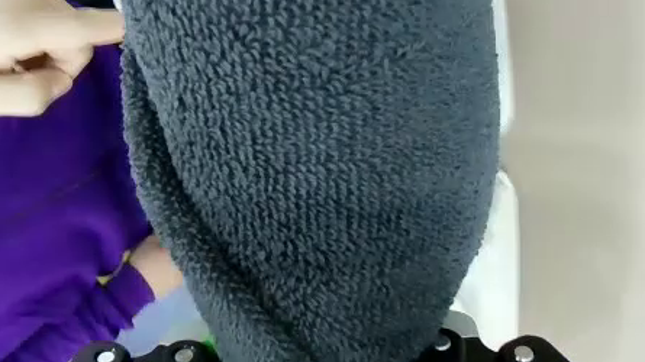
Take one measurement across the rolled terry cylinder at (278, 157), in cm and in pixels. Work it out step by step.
True size ≈ 6.8 cm
Edge pixels: (133, 169), (498, 141)
Apparent size = √((498 − 133)² + (169 − 141)²) = 366 px
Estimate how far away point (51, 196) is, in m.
0.515
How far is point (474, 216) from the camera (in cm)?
9.8
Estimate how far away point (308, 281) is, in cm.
8.8
